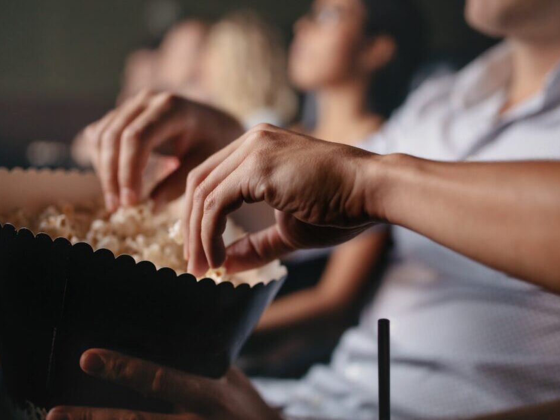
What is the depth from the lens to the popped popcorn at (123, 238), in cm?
59.3
